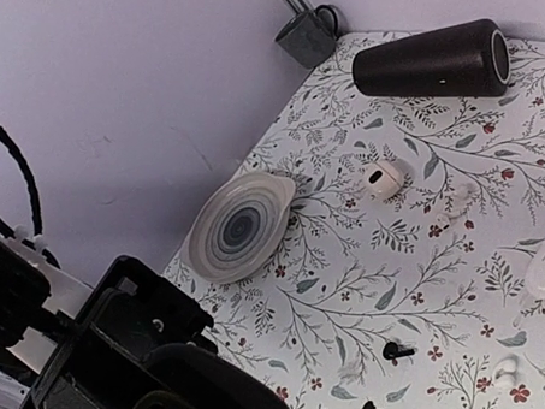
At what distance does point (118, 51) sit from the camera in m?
0.613

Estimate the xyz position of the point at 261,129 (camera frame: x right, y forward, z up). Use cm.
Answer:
(-2.1, 81.4, 15.0)

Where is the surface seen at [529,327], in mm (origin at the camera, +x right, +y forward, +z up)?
(232, 307, -108)

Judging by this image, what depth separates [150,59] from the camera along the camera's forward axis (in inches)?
25.55

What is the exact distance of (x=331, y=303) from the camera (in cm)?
45.7

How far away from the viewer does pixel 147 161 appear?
702mm

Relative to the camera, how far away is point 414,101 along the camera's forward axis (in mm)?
548

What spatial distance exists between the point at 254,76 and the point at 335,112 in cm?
21.0

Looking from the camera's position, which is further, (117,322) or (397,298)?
(397,298)

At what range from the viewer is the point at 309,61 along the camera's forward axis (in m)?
0.756

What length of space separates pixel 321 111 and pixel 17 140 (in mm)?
498

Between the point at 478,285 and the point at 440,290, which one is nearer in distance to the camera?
the point at 478,285

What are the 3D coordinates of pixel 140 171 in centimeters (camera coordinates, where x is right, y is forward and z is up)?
(-23.3, 69.8, 5.9)

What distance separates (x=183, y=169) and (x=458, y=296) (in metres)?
0.536

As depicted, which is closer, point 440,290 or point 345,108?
point 440,290

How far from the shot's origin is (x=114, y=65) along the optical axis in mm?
618

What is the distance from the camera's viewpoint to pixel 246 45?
74.0 cm

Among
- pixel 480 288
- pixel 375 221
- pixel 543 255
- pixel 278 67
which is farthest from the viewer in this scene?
pixel 278 67

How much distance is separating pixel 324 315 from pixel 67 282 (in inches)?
13.01

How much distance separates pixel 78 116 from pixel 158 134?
146 mm

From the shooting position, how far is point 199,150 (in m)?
0.753

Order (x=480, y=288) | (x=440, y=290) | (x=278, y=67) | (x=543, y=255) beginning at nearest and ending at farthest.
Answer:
1. (x=543, y=255)
2. (x=480, y=288)
3. (x=440, y=290)
4. (x=278, y=67)

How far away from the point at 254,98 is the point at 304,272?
1.345 feet
